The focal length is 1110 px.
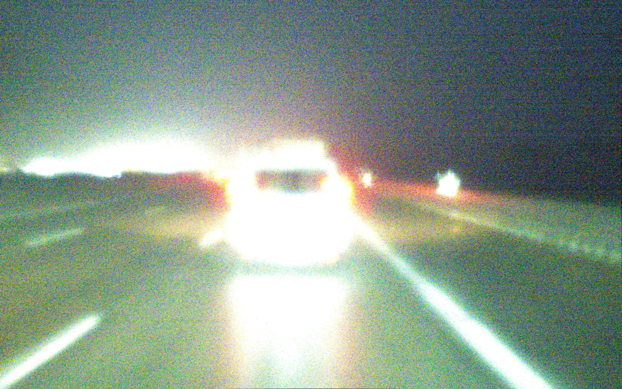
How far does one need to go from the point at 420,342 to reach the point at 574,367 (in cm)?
163

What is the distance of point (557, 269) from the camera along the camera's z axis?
19.4 meters

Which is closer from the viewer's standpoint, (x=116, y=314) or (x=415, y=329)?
(x=415, y=329)

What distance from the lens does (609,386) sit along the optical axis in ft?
27.6

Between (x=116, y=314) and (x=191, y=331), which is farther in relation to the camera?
(x=116, y=314)

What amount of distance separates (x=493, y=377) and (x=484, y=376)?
0.23 feet

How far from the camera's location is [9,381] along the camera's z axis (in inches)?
320

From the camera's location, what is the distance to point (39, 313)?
12069 millimetres

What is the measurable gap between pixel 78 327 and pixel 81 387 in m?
3.34

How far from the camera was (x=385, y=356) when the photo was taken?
9.52 meters

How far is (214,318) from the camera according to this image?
466 inches

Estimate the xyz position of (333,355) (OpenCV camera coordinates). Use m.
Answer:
(0.21, 1.40, 9.53)

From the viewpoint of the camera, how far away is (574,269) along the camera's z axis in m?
19.0

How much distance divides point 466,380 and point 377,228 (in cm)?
724

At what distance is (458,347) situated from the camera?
392 inches

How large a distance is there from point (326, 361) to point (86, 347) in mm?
2222

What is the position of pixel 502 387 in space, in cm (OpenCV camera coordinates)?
(145, 146, 828)

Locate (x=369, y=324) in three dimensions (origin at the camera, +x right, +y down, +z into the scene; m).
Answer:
(0.63, 1.40, 11.66)

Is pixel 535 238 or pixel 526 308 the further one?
pixel 535 238

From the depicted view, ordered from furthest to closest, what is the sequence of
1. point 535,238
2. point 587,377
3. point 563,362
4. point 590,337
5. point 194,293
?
point 535,238, point 194,293, point 590,337, point 563,362, point 587,377

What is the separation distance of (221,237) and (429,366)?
6956 millimetres

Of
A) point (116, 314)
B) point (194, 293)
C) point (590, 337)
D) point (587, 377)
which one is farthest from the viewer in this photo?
point (194, 293)

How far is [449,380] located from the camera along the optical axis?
8495mm
